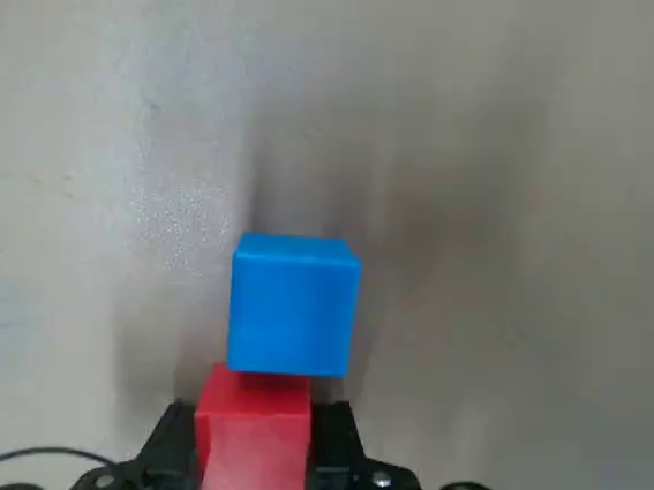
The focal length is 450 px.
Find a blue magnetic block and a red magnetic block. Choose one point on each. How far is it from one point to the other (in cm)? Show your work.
Blue magnetic block: pixel (291, 308), depth ≈ 12.6 cm
Red magnetic block: pixel (255, 454), depth ≈ 12.6 cm
Gap in the image plane ≈ 4.3 cm
Depth gap = 12.6 - 12.6 = 0.0 cm
Total distance = sqrt(gap in the image plane^2 + depth gap^2) = sqrt(4.3^2 + 0.0^2) = 4.3 cm
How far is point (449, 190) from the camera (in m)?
0.152
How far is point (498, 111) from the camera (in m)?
0.146
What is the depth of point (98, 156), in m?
0.146
